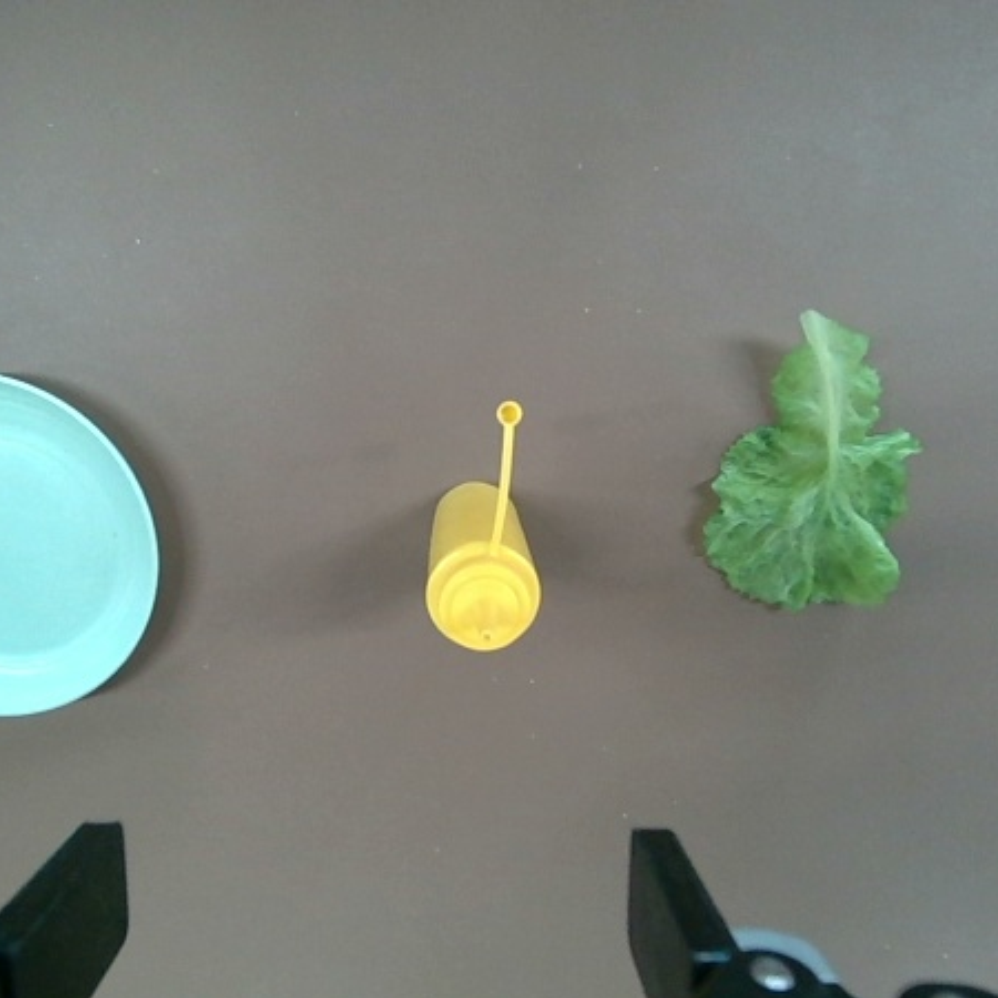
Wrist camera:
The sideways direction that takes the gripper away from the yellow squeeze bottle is left.
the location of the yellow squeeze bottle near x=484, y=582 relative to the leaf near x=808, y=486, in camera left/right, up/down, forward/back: 18.3 centimetres to the left, 4.5 centimetres down and 12.3 centimetres back
